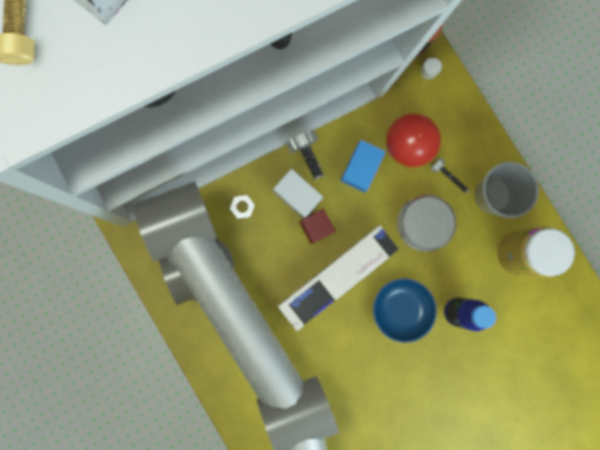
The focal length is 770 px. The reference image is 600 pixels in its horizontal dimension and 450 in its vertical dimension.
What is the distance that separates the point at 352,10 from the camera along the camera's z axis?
0.79m

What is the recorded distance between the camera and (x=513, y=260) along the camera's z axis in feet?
3.82

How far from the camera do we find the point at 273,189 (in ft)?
3.85

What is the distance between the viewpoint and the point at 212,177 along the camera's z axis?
1188mm

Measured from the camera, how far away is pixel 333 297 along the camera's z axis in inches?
46.00

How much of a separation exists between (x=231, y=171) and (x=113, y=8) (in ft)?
2.19

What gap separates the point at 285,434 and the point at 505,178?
537mm

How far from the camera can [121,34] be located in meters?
0.56

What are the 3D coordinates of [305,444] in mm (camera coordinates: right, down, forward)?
(6, 270, 968)

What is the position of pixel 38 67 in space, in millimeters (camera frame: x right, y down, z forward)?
(-191, -115, 551)

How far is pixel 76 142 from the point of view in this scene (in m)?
0.76

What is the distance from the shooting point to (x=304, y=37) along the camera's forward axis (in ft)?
2.57

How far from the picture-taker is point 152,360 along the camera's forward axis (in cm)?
206.7

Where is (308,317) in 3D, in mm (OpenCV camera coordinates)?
(12, 138, 1164)
